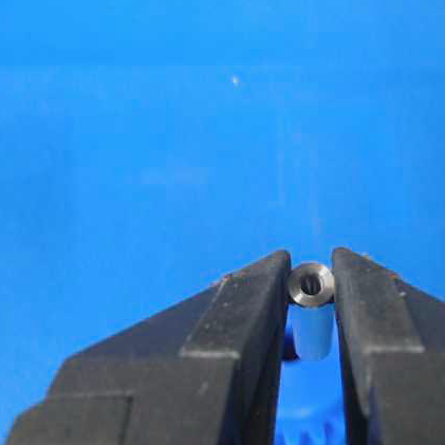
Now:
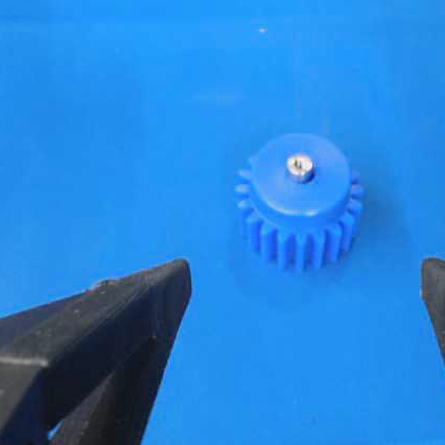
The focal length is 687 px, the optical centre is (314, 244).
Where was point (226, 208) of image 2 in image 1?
hidden
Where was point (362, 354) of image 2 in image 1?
out of view
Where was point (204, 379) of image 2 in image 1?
out of view
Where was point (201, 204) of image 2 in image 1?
hidden
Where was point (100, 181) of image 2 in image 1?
[21, 309]
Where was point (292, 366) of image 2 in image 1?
out of view
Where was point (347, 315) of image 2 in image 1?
out of view
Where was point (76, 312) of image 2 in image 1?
on the gripper
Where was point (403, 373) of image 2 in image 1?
out of view
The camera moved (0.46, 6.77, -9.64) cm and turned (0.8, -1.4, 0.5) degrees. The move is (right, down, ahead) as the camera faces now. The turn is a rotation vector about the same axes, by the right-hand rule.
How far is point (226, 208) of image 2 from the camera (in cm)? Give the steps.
Match in image 1: hidden, so can't triangulate
Depth ≈ 38.1 cm
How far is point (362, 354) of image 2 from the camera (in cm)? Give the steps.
Match in image 1: out of view, so can't triangulate
Depth ≈ 34.2 cm
